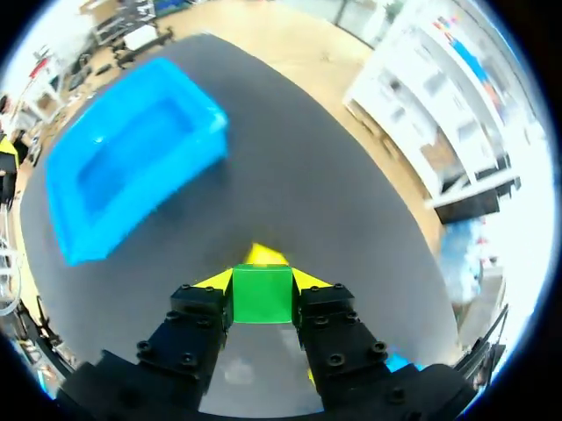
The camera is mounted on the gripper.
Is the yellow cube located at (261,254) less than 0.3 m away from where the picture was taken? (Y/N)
Y
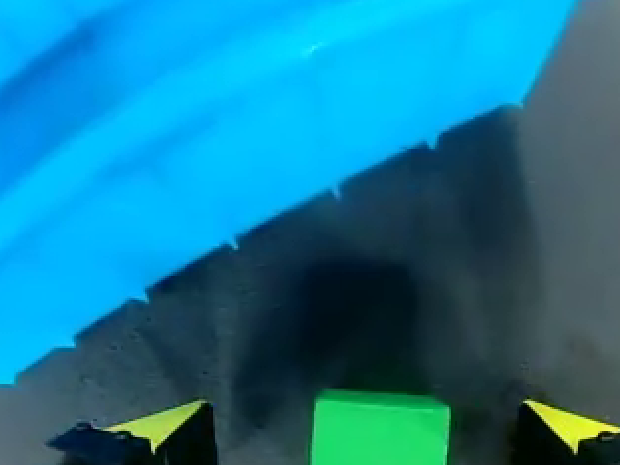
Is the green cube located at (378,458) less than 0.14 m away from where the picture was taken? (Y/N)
Y
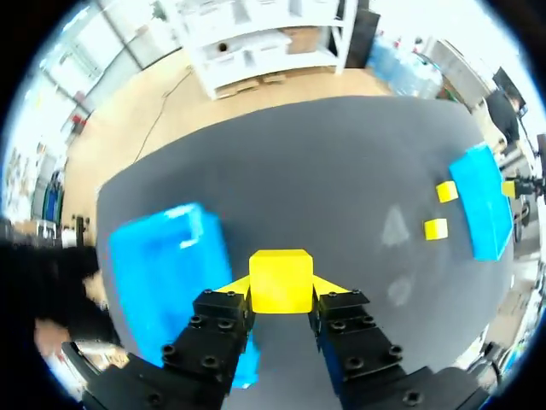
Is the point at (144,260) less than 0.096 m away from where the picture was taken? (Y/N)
N
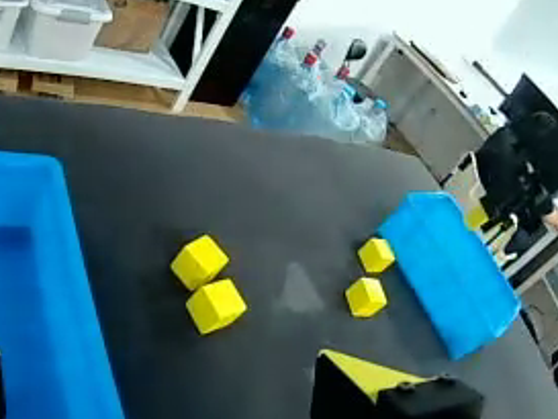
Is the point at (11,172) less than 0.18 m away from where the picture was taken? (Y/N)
N
